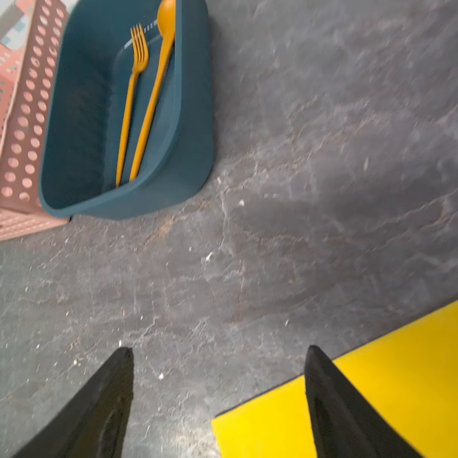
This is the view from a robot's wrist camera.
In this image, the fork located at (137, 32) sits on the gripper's left.
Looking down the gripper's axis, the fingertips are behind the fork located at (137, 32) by 0.304 m.
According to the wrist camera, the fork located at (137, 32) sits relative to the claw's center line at 0.136 m up.
